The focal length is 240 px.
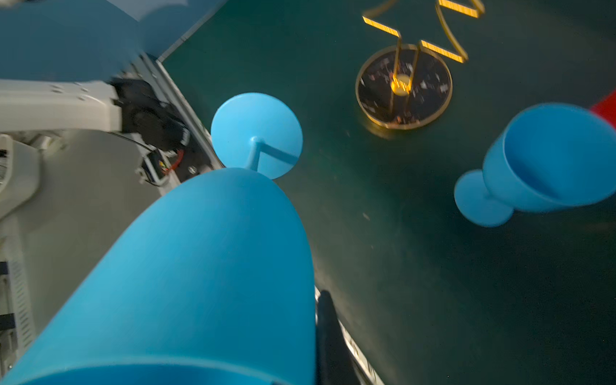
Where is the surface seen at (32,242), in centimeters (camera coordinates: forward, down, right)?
(57.3, 10.5, -62.5)

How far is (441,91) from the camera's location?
0.384 metres

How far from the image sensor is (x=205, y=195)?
0.083 m

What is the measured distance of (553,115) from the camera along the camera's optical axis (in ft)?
0.707

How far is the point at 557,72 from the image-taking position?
0.362m

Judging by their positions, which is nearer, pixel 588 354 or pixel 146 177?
pixel 588 354

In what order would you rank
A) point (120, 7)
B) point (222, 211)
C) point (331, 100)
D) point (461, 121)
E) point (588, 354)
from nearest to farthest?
point (222, 211), point (588, 354), point (461, 121), point (331, 100), point (120, 7)

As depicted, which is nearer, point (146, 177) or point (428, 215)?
point (428, 215)

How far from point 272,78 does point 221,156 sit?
0.397 metres

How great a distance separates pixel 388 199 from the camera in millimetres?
389

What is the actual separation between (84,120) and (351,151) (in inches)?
16.67

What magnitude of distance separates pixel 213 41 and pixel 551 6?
0.682 metres

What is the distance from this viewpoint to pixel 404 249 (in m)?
0.369

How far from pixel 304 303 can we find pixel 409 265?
0.331m

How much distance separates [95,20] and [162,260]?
772mm

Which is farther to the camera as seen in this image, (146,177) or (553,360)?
(146,177)

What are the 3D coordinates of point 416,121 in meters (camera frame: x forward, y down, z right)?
(0.385, -0.110, 0.175)

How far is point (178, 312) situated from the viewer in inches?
2.12

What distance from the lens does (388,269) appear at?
1.212ft

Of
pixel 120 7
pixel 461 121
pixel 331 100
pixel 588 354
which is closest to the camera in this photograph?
pixel 588 354

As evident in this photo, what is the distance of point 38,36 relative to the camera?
1.654ft

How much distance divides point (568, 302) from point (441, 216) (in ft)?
0.527

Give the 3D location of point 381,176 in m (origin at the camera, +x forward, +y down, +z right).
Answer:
(0.399, -0.028, 0.121)
